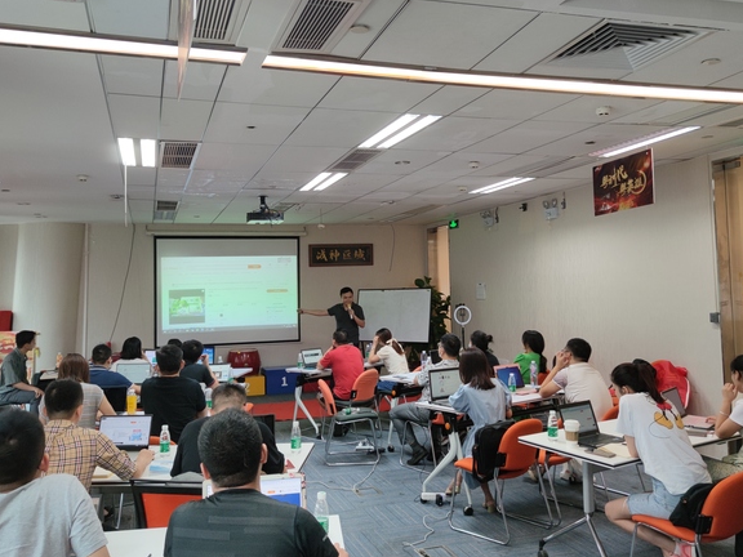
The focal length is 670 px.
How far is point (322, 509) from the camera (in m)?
2.468
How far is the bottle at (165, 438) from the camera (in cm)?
395.7
